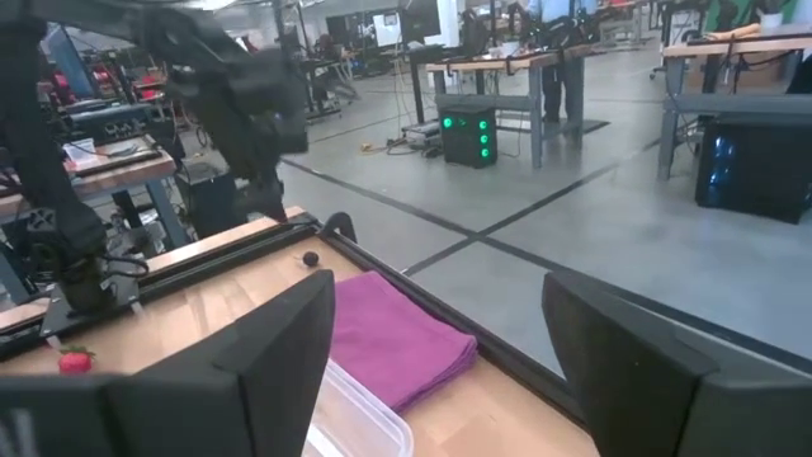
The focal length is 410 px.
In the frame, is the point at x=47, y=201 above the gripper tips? yes
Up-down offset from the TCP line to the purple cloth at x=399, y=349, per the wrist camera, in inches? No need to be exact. down by 9
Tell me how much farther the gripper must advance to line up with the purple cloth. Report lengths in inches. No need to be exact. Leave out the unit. 11
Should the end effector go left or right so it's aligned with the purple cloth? left
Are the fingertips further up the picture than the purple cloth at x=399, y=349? yes
